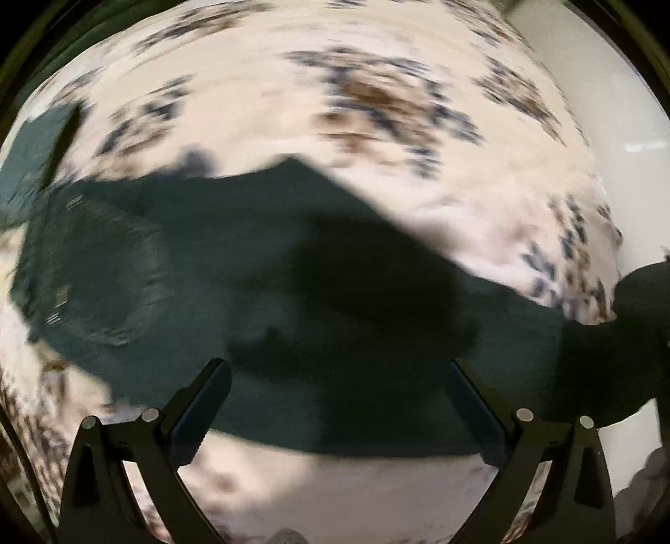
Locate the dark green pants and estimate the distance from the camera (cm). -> <293, 267>, 18 cm
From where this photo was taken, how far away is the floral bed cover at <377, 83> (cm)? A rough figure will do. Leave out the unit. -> 22
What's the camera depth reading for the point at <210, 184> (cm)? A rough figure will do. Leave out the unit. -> 17
